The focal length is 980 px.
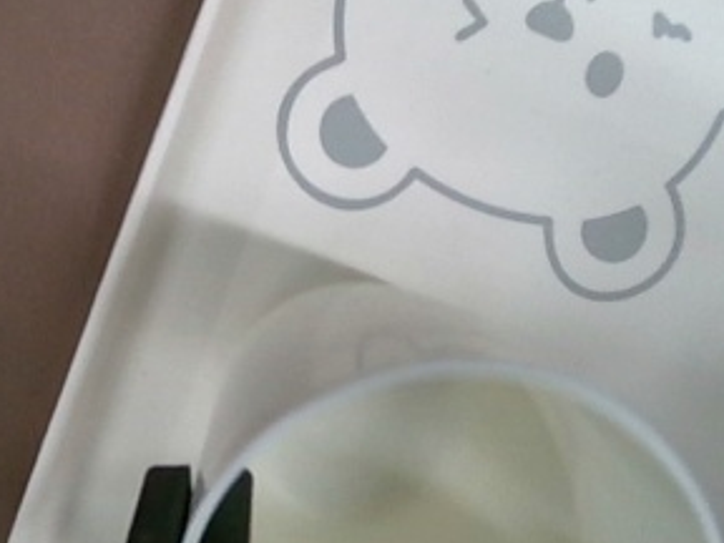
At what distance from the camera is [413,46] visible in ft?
0.659

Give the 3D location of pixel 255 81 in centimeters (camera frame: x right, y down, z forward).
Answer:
(-2.2, -3.9, 19.5)

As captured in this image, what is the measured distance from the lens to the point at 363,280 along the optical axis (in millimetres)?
209

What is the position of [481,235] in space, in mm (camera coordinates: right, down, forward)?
(25, -8, 213)

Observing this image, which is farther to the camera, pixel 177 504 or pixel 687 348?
pixel 687 348

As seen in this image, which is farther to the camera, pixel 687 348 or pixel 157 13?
pixel 687 348

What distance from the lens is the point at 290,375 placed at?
0.502 feet

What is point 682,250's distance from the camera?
8.80 inches

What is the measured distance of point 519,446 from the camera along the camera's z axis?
0.670 ft

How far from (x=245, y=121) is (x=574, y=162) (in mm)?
71

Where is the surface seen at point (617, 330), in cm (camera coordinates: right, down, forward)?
(5.6, 1.3, 22.4)

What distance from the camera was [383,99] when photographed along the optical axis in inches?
7.95

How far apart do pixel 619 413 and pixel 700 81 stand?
0.319 feet

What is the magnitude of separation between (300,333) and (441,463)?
52 mm

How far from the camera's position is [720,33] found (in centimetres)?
21.5

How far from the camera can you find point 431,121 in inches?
8.07

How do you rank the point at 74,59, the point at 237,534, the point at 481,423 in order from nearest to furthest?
the point at 237,534 → the point at 74,59 → the point at 481,423

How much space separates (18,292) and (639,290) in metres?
0.134

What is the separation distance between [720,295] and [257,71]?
0.115 meters

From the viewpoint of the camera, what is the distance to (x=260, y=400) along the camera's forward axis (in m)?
0.150

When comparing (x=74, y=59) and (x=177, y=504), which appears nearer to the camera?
(x=177, y=504)

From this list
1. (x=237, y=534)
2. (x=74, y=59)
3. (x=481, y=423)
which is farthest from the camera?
(x=481, y=423)

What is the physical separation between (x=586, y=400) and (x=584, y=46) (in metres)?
0.090
